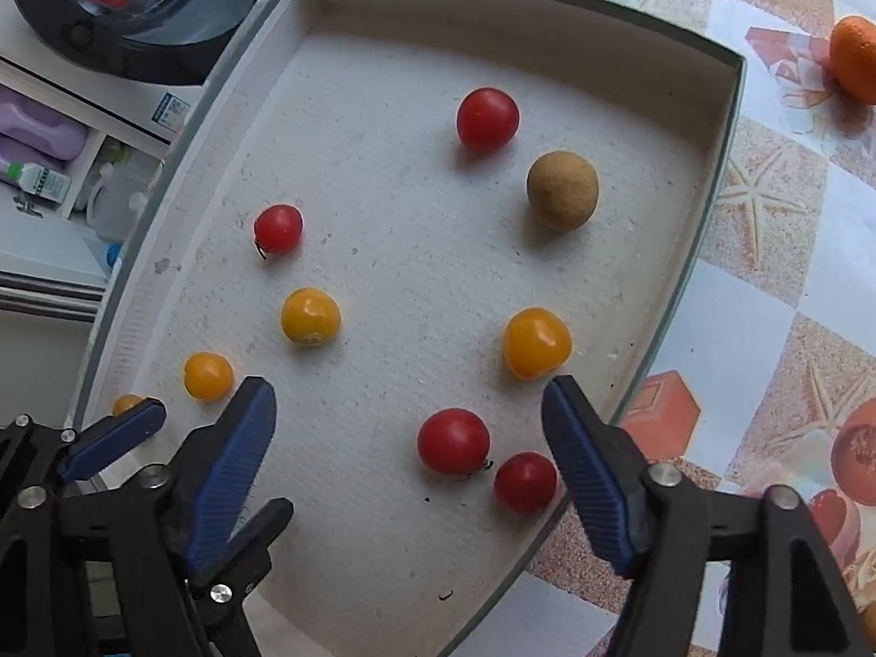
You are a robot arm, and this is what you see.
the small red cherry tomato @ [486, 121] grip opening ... 22 mm.
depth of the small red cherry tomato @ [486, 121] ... 151 mm.
